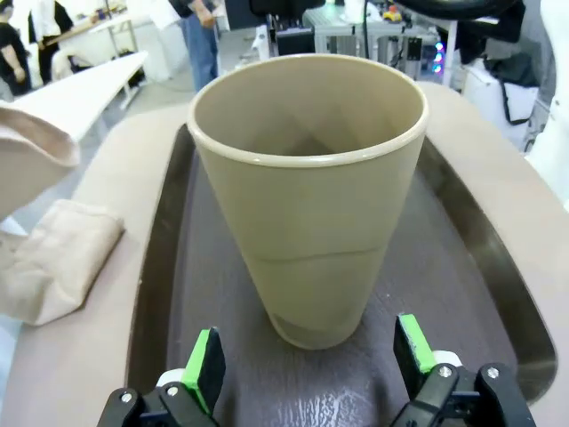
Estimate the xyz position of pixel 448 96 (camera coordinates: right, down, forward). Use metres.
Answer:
(0.277, -0.205, 0.467)

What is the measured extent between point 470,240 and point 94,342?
1.073 feet

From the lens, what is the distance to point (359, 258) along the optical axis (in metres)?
0.119

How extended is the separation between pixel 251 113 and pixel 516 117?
2.192 meters

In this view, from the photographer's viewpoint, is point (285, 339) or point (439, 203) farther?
point (439, 203)

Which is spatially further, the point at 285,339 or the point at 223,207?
the point at 285,339

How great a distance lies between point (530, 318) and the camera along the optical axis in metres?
0.177

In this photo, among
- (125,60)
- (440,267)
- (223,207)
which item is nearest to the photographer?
(223,207)

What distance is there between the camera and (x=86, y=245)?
0.286 meters

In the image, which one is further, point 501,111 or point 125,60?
point 501,111

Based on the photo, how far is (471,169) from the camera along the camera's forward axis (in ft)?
1.083

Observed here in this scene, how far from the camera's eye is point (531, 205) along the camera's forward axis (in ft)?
0.925

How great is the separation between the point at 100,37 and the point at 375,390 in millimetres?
3476

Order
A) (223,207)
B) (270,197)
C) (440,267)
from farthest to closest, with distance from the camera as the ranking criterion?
(440,267) → (223,207) → (270,197)

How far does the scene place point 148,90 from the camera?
111.10 inches

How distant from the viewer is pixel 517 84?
146.0 centimetres

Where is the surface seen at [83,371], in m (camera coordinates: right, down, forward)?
(-0.157, 0.119, 0.199)

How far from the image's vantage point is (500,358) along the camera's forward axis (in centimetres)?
17.9

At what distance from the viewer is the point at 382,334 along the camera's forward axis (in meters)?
0.207

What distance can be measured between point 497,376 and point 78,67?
3.562m

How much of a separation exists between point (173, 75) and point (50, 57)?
1.559m

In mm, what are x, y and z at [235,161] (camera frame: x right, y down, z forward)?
(-13, -16, 86)

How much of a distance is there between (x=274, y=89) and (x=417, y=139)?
81 mm
